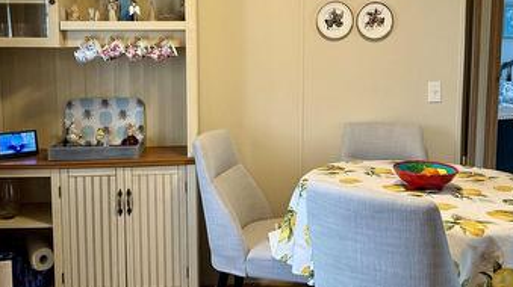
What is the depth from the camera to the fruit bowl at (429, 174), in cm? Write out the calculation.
Edge pixels: (394, 171), (458, 171)
Physical span across the view ~ 25.5 cm
Span in pixels = 458 - 394 = 64 px
Focal length ~ 510 px
Distance = focal length * physical span / span in pixels = 510 * 25.5 / 64 = 203.2 cm
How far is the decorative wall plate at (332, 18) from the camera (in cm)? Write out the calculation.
Edge pixels: (335, 1), (335, 40)
Physical span across the view ~ 22.5 cm
Span in pixels = 40 - 1 = 39 px
Distance = focal length * physical span / span in pixels = 510 * 22.5 / 39 = 294.2 cm
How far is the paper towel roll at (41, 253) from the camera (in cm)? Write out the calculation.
Edge pixels: (40, 238), (40, 272)
Physical span across the view ~ 17.1 cm
Span in pixels = 272 - 238 = 34 px
Distance = focal length * physical span / span in pixels = 510 * 17.1 / 34 = 256.5 cm
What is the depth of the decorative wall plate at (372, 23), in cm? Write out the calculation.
Edge pixels: (374, 1), (374, 41)
Physical span across the view ~ 22.8 cm
Span in pixels = 41 - 1 = 40 px
Distance = focal length * physical span / span in pixels = 510 * 22.8 / 40 = 290.7 cm
